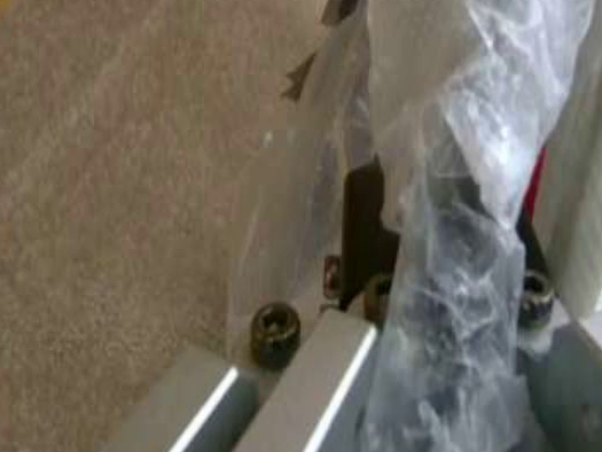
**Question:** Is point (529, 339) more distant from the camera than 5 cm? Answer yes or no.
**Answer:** yes

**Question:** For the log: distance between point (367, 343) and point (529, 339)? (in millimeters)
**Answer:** Looks like 32 mm.

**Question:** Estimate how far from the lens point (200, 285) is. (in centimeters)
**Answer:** 53.5 cm or so.

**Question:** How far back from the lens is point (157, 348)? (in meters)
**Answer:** About 0.514 m.

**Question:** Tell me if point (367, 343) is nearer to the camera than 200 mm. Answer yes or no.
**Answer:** yes

